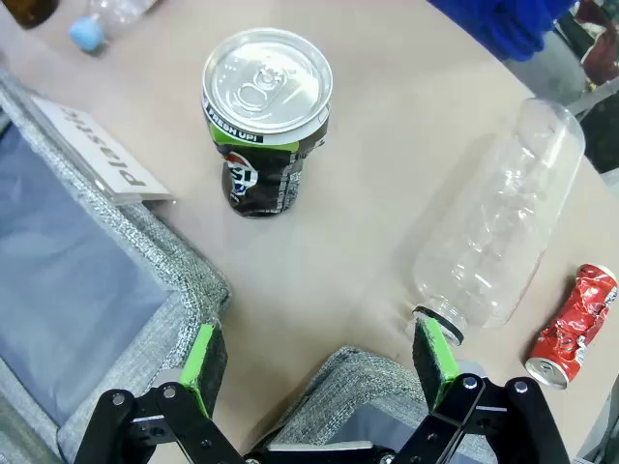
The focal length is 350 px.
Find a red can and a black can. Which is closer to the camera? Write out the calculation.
Red can: pixel (573, 327), depth ≈ 25.7 cm
Black can: pixel (263, 120), depth ≈ 13.4 cm
Compare the depths: 13.4 < 25.7
Closer: black can
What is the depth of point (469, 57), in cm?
30.8
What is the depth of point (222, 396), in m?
0.238
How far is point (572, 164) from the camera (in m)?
0.232
